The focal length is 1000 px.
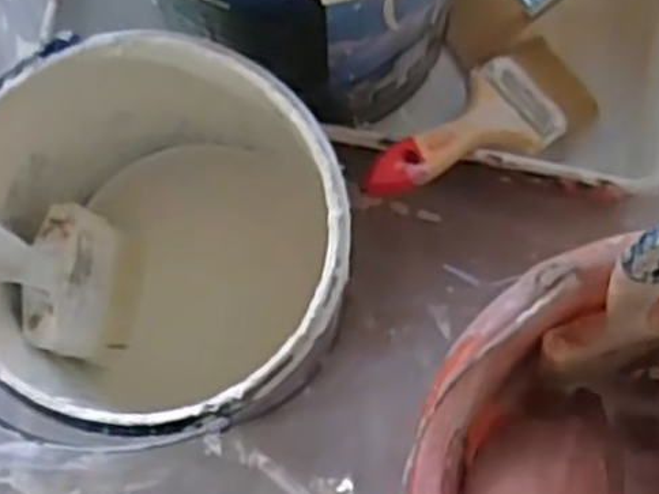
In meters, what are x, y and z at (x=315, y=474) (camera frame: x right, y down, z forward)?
(-0.009, 0.139, 0.609)

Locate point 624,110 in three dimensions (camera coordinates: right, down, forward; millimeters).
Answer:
(191, -88, 643)

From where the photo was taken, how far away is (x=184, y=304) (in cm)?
62.9

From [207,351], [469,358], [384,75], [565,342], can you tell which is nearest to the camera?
[469,358]

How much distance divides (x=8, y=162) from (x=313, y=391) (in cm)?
22.7

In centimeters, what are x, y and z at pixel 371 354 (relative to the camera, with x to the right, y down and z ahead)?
(2.6, 6.7, 62.1)

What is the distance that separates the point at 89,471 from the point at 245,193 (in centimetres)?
19.4

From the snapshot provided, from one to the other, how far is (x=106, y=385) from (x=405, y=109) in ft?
0.82

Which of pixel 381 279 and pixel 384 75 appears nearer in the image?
pixel 384 75

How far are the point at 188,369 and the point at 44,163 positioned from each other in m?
0.16

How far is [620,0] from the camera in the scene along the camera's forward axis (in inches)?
26.05

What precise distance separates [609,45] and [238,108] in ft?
0.81

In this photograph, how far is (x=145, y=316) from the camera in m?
0.62

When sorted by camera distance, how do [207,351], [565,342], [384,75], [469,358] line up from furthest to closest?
[207,351]
[384,75]
[565,342]
[469,358]

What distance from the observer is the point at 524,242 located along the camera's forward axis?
632 mm

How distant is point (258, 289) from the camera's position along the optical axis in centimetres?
63.7

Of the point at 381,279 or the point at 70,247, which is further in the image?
the point at 381,279

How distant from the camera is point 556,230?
24.94 inches

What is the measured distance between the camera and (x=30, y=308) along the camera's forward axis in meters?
0.53

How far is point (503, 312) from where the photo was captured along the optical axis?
471 millimetres

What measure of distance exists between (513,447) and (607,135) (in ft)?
0.80

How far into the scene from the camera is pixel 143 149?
61.2 cm

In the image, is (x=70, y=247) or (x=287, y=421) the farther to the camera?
(x=287, y=421)
